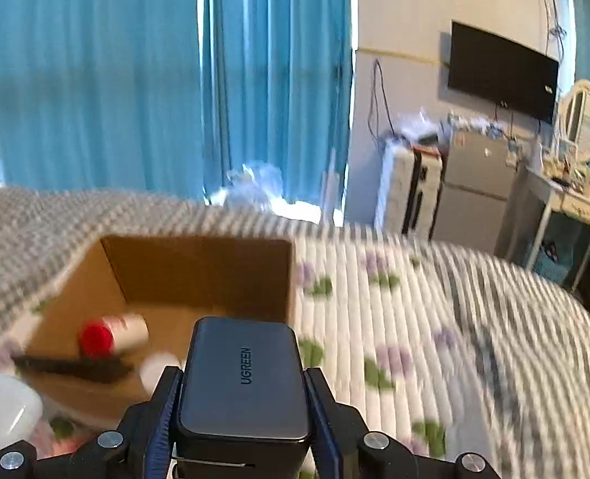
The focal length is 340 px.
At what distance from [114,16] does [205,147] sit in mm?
1144

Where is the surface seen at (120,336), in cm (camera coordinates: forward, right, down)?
(29.5, -17.2, 9.4)

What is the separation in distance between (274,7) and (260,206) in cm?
132.5

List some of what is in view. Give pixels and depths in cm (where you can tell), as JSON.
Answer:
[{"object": "oval mirror", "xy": [581, 117]}, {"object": "dressing table", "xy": [585, 203]}, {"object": "small fridge", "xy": [471, 186], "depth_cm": 155.8}, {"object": "black television", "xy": [501, 72]}, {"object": "quilted bedspread", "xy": [437, 358], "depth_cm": 32.9}]

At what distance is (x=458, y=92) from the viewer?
5.550 ft

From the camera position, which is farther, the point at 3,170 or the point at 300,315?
the point at 3,170

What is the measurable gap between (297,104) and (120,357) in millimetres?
1976

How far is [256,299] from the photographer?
37.8cm

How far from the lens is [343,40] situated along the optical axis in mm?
1806

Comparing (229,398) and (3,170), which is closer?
(229,398)

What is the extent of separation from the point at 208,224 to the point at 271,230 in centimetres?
10.6

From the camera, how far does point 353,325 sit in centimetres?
38.2

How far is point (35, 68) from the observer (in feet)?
2.642

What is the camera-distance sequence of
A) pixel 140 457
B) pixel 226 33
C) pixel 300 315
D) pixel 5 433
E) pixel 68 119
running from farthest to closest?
pixel 226 33
pixel 68 119
pixel 300 315
pixel 5 433
pixel 140 457

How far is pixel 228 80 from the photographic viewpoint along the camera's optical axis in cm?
201.4

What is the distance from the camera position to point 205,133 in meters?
2.111

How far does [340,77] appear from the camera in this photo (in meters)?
1.912

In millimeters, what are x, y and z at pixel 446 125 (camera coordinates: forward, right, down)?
(1616, 819, -624)
